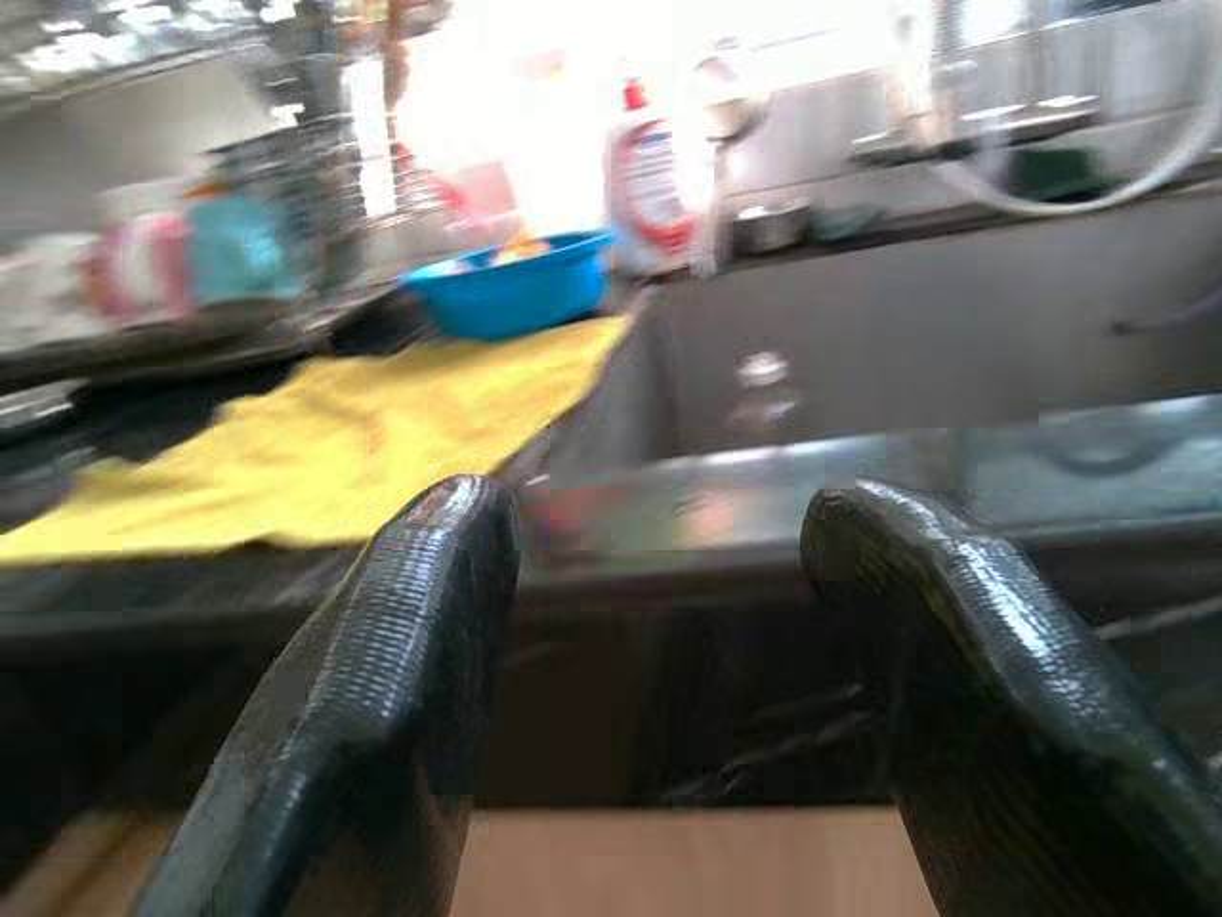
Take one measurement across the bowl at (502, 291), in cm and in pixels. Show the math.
Physical size ≈ 12.7 cm
Edges: (428, 310), (600, 267)
Size in the image = sqrt((600 - 428)^2 + (310 - 267)^2) = 177 px
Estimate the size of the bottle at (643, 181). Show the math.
Physical size ≈ 15.5 cm
Edges: (626, 83), (660, 273)
Size in the image = sqrt((660 - 626)^2 + (273 - 83)^2) = 193 px
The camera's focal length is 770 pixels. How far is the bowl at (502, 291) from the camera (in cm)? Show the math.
Depth = focal length * physical size / size in the image = 770 * 12.7 / 177 = 55.2 cm
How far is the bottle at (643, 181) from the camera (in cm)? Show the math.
Depth = focal length * physical size / size in the image = 770 * 15.5 / 193 = 61.8 cm
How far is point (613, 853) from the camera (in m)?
0.320
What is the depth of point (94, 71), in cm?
66.3
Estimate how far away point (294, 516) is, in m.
0.329
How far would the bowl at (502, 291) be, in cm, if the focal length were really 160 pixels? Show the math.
Depth = focal length * physical size / size in the image = 160 * 12.7 / 177 = 11.5 cm
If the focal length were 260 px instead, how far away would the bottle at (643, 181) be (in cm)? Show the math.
Depth = focal length * physical size / size in the image = 260 * 15.5 / 193 = 20.9 cm
